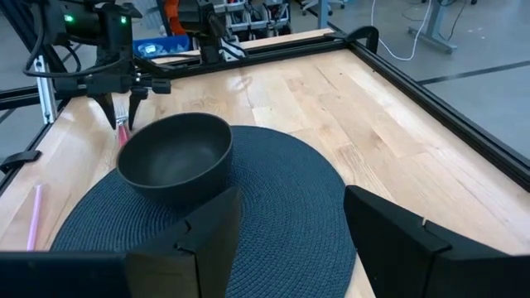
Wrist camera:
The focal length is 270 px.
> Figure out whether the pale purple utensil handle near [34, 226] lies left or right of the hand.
left
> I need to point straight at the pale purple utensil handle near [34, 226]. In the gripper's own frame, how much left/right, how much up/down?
12.9 in left, then 6.6 in down
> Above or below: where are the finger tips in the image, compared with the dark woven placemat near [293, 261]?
above
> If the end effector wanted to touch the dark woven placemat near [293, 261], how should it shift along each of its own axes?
0.7 in right, then 6.2 in down, then 5.2 in forward
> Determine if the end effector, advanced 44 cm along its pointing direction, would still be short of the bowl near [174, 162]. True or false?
false
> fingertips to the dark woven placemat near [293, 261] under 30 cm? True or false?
true
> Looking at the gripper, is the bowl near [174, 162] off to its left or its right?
left
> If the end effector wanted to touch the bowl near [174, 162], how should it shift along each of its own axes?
5.9 in left, then 4.0 in down, then 10.7 in forward
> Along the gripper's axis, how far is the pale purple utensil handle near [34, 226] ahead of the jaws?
roughly 8.1 in
